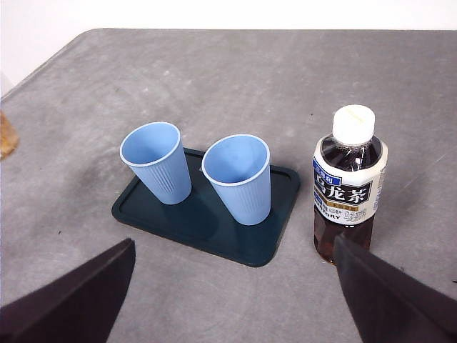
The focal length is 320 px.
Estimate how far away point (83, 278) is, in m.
0.090
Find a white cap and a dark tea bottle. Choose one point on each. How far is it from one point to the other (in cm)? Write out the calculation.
White cap: pixel (354, 119), depth ≈ 24.9 cm
Dark tea bottle: pixel (350, 161), depth ≈ 26.2 cm
Offset in the image plane ≈ 3.2 cm
Depth offset = 26.2 - 24.9 = 1.3 cm
Straight-line distance = sqrt(offset in the image plane^2 + depth offset^2) = sqrt(3.2^2 + 1.3^2) = 3.5 cm
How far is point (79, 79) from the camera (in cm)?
80.4
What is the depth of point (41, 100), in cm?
77.5
